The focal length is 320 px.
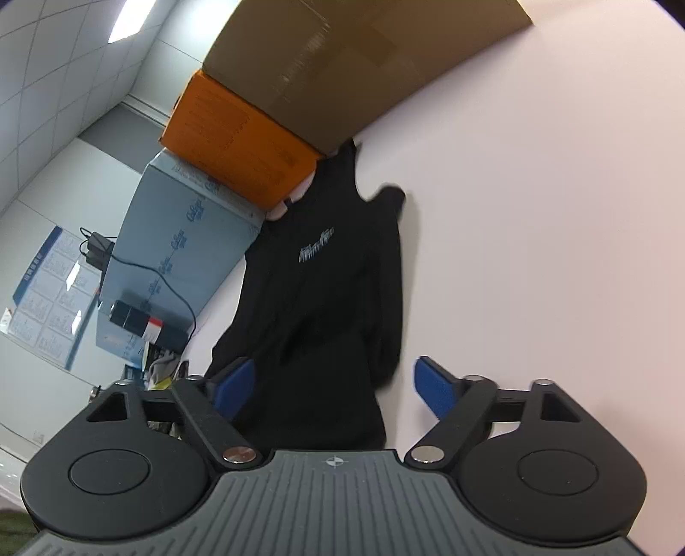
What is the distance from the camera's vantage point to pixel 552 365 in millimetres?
110

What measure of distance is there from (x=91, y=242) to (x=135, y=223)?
0.847 feet

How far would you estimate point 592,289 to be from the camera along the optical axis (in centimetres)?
10.6

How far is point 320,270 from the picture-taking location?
309 millimetres

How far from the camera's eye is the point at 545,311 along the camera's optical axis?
124 millimetres

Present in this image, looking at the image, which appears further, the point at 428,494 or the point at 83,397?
the point at 83,397

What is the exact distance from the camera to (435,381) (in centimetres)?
10.6

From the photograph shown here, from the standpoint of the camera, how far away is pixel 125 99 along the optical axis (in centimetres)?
324.2

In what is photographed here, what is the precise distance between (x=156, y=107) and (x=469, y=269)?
4849 millimetres

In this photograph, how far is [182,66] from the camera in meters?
3.101

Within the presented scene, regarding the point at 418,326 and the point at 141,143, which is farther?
the point at 141,143

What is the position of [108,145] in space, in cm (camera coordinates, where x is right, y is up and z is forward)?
(-272.6, 175.2, 294.8)

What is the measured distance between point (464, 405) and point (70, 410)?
2.846 metres

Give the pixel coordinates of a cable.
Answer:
[171, 291]

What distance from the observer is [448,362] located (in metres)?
0.156

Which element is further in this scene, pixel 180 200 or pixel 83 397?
pixel 83 397

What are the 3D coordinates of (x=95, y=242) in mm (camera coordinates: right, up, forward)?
(-668, 127, 727)

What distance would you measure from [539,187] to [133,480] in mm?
213
